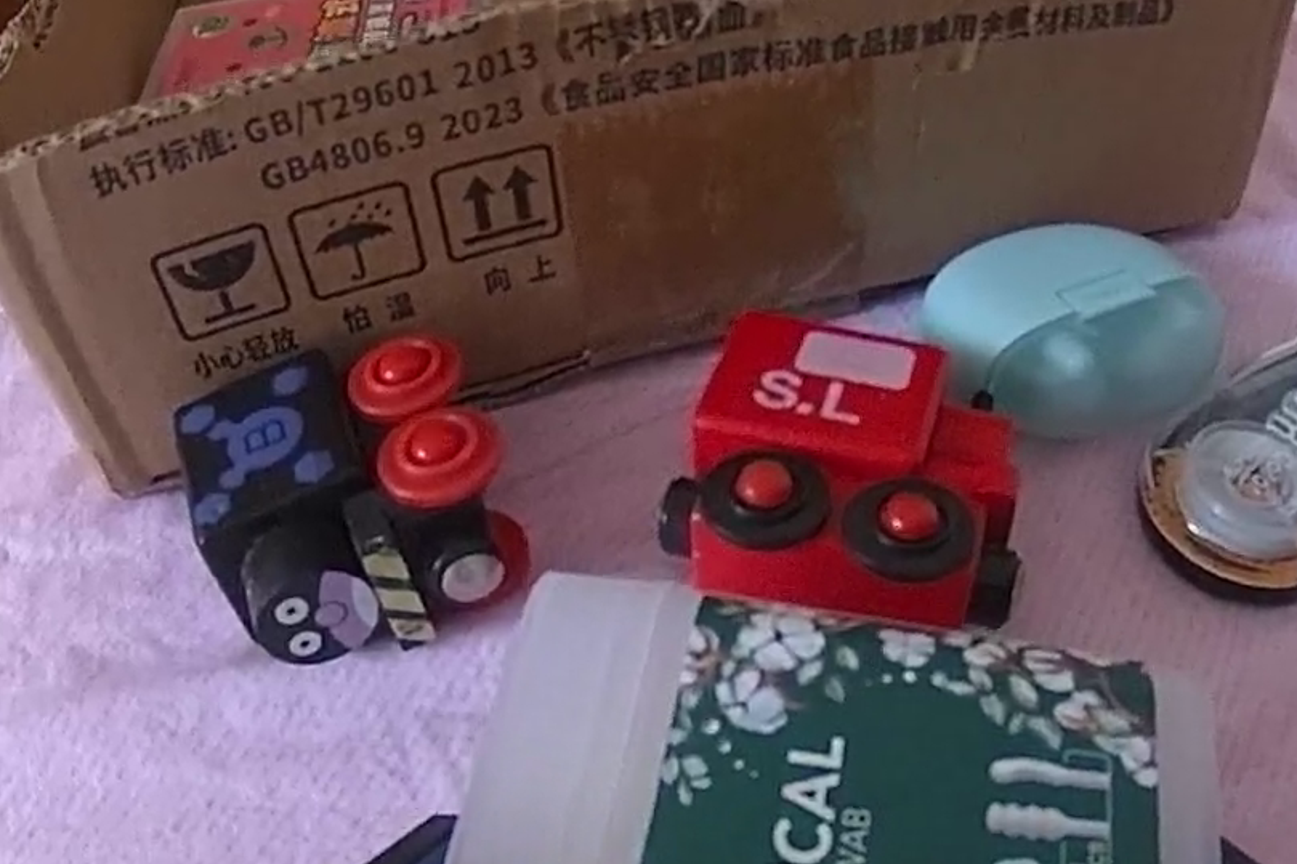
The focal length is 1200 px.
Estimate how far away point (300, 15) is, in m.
0.257
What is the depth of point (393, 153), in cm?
17.0
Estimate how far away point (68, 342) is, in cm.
16.8
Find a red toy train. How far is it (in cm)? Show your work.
Pixel: (837, 483)
Endpoints: (692, 443), (1015, 505)
Apparent size = √((1015 − 692)² + (505 − 443)²) = 329 px
Real size ≈ 4.9 cm
Distance = focal length × real size / apparent size = 1200 × 4.9 / 329 = 17.9 cm
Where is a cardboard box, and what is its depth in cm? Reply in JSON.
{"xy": [1015, 13], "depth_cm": 19.4}
